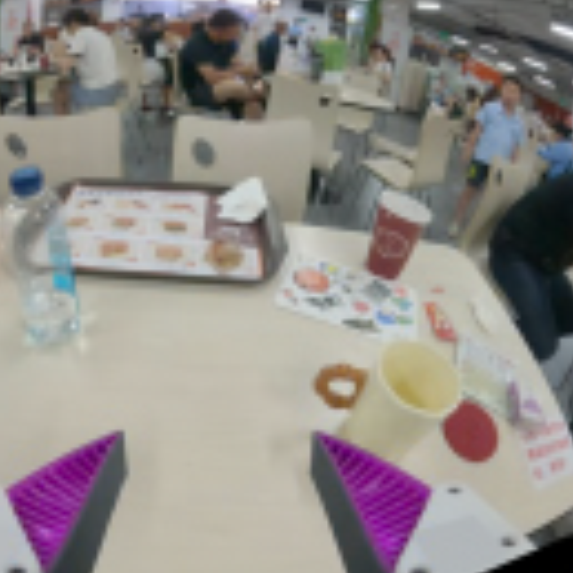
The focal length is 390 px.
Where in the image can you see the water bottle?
(46, 273)

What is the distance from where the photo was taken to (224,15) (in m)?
2.105

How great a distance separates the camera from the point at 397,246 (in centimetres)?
58.2

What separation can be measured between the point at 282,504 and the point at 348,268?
402 millimetres

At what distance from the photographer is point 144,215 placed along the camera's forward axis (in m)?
0.625

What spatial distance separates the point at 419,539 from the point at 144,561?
10.65 inches

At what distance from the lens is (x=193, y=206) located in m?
0.674

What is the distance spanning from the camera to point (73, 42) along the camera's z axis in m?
1.878

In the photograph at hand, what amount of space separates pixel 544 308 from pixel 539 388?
803mm

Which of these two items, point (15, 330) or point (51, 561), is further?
point (15, 330)

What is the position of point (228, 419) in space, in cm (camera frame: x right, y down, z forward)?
(-5.5, 13.4, 37.1)

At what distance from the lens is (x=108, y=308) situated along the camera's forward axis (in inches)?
17.74

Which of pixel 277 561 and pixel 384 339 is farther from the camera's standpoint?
pixel 384 339

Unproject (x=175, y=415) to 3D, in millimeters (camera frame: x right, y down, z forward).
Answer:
(-107, 128, 359)

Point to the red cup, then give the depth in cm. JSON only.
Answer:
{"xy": [397, 233], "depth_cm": 56.5}

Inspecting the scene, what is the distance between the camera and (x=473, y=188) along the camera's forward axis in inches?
108.56

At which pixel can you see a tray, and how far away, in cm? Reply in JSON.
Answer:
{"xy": [162, 228], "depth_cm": 60.4}

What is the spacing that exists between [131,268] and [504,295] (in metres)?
1.314

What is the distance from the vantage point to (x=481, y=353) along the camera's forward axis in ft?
1.727

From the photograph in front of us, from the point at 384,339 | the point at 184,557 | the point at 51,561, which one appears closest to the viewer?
the point at 51,561
